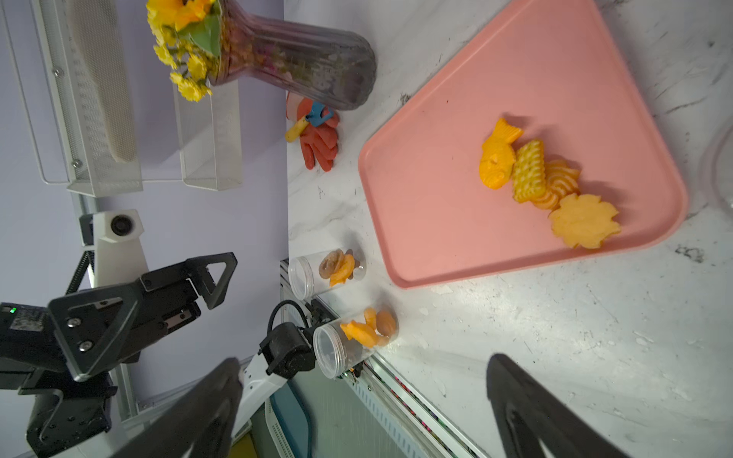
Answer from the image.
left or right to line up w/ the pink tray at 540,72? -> right
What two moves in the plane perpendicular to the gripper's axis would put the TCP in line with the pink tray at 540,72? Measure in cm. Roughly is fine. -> 16 centimeters to the right, 10 centimeters up
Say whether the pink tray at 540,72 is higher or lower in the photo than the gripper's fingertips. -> higher
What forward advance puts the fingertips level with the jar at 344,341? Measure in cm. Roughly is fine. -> 19 centimeters
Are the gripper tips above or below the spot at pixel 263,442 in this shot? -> above
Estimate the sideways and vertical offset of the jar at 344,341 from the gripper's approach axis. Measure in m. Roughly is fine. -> 0.03 meters to the left, 0.21 meters down
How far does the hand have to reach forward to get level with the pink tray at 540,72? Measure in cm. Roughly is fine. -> 20 centimeters
